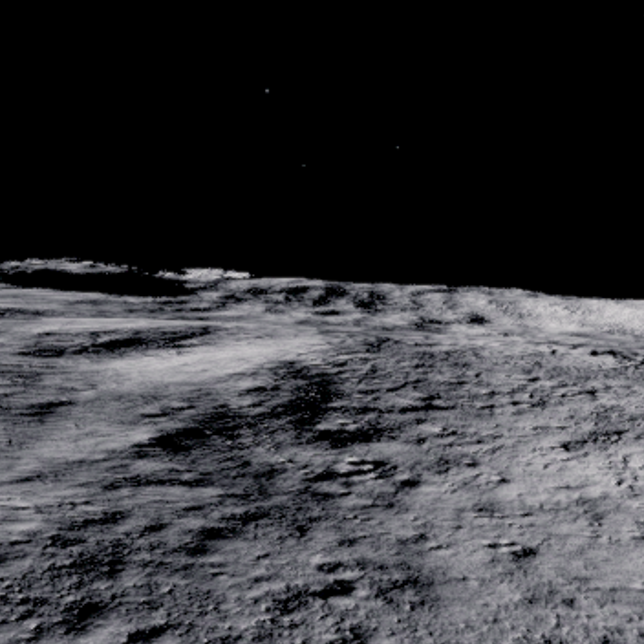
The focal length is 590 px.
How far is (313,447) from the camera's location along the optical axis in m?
20.8

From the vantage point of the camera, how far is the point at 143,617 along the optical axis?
9.05 metres

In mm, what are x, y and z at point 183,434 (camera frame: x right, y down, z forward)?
(-4925, 3866, 20385)

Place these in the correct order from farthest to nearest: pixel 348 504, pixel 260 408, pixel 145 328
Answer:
pixel 145 328 > pixel 260 408 > pixel 348 504

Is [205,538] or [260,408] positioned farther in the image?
[260,408]

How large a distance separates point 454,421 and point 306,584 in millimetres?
16092

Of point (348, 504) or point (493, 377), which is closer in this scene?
point (348, 504)

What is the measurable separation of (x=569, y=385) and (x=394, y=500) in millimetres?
22034

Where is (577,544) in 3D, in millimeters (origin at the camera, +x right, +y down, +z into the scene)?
(5632, 4987, 15428)

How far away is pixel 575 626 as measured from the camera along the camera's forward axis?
37.5 ft

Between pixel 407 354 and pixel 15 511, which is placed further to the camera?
pixel 407 354

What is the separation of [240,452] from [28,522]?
27.5 feet

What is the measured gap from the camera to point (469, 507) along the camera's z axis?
56.3ft

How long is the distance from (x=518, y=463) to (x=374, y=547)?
9804mm

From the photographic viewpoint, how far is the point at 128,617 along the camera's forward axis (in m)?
8.96

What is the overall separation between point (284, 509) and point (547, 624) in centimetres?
602

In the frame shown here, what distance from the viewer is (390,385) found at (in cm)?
3180

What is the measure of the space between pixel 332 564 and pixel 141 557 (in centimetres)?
373

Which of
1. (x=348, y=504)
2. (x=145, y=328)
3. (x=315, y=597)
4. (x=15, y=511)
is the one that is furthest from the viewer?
(x=145, y=328)

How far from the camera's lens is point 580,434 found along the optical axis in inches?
1041

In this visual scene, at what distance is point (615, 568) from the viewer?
563 inches

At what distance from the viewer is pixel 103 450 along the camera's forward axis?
17.3m

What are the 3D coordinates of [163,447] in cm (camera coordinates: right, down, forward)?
(-514, 395, 1860)
